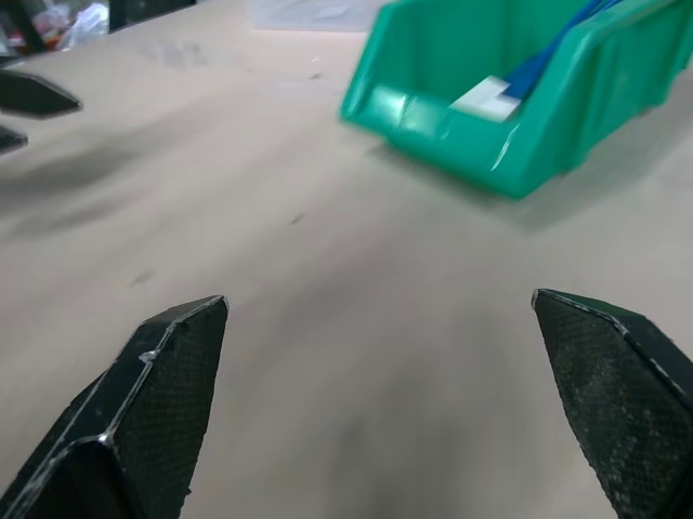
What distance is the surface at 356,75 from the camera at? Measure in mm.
220 millimeters
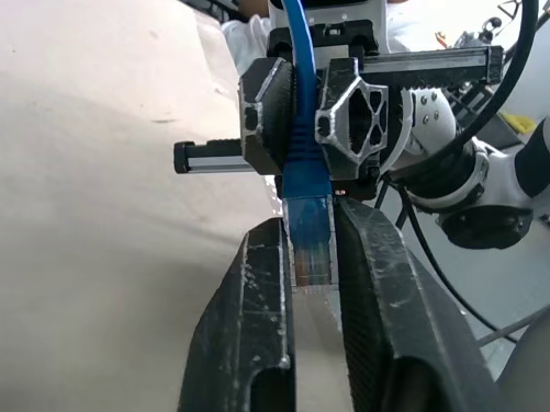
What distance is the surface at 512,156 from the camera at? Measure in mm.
311 millimeters
